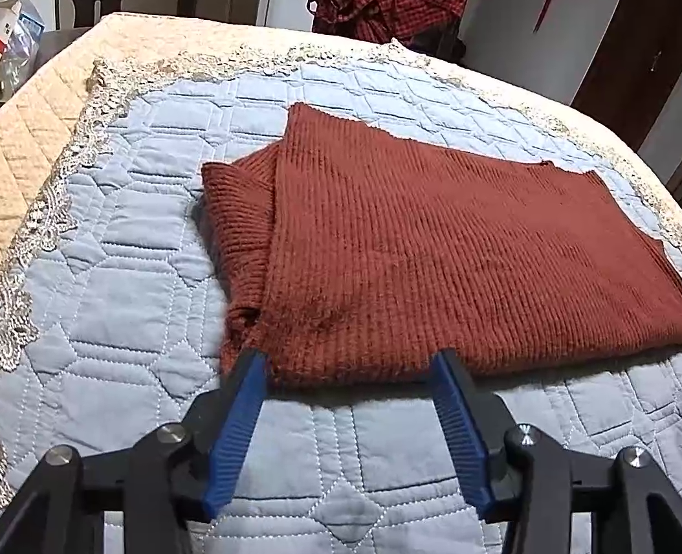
Query: am i right that point [638, 10] is further from camera than point [267, 269]
Result: yes
Query: From point [400, 21], how far is point [267, 269]? Give it in centimeters. Tell me briefly.
Result: Around 106.4 cm, point to point.
Query: depth from camera for point [557, 531]
Give it in centimeters. Tell me briefly.
Result: Close to 4.8 cm.
Query: Point [642, 123] farther than point [125, 318] by? Give it in centimeters. Tell me briefly.
Result: 207.3 cm, approximately.
Query: Depth estimate for point [400, 21], please. Give it in centimeters. Answer in a sentence.
Result: It's roughly 94.0 cm from the lens.
Query: Estimate, in the real 3D scene, the distance from point [557, 531] to point [125, 318]. Give it in centimeters. Tell me briefly.
Result: approx 17.9 cm
Query: distance camera point [140, 408]
Give it in centimeters. Tell me briefly.
Result: Around 14.1 cm.
Query: How far apart, point to point, are point [638, 10] and point [140, 408]? Give it in centimeters. Tell me briefly.
Result: Somewhere around 292.9 cm.
